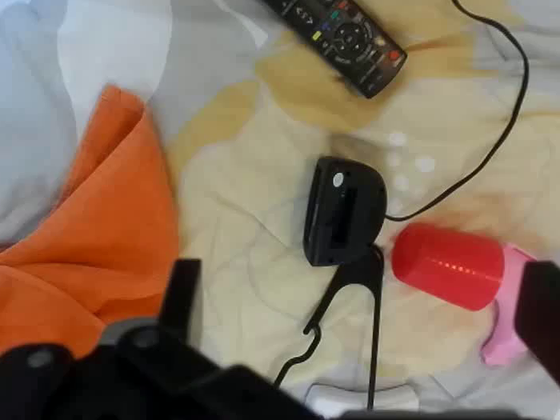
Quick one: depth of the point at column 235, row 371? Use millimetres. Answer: Approximately 96 millimetres.
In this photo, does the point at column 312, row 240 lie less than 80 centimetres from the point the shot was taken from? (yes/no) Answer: Yes.
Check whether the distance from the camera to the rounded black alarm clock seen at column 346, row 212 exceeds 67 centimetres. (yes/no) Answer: No.
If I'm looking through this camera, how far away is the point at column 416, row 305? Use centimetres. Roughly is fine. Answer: It's roughly 62 centimetres from the lens.
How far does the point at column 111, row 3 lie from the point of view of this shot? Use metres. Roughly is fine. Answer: Approximately 0.46 metres.
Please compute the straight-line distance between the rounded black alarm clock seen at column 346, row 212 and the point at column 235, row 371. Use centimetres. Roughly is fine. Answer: 44 centimetres or so.
